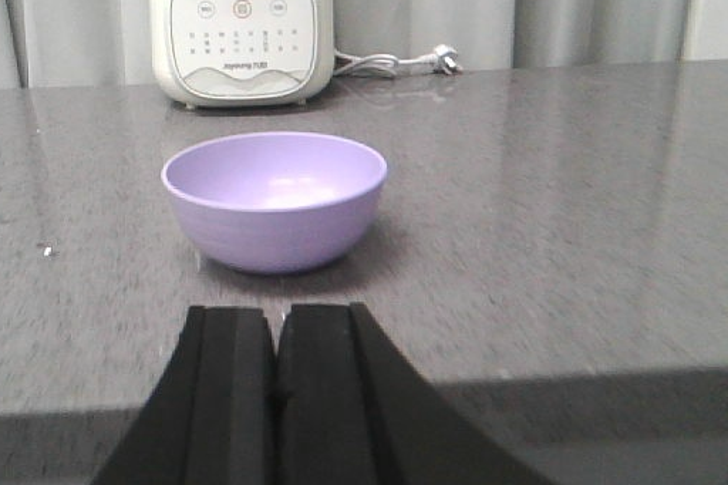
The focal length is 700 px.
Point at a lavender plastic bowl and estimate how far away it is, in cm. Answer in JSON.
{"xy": [299, 178], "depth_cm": 47.4}
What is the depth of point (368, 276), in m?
0.407
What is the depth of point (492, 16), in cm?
90.8
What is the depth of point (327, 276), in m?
0.408
